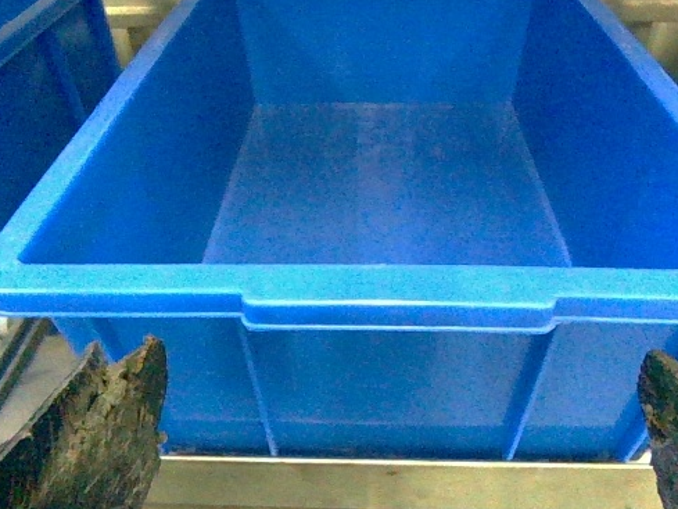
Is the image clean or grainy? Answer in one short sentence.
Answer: The image looks grainy, with visible speckled noise.
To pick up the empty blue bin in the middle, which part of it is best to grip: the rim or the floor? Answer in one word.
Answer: Rim
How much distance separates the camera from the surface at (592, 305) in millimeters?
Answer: 202 millimeters
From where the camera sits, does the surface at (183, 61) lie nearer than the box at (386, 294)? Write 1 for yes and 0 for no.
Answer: 0
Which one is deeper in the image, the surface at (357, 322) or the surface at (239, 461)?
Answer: the surface at (239, 461)
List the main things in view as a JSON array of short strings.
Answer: ["empty blue bin", "part of another blue bin", "pale beige surface", "dark rough gripper fingers"]
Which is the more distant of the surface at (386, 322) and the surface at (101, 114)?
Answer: the surface at (101, 114)
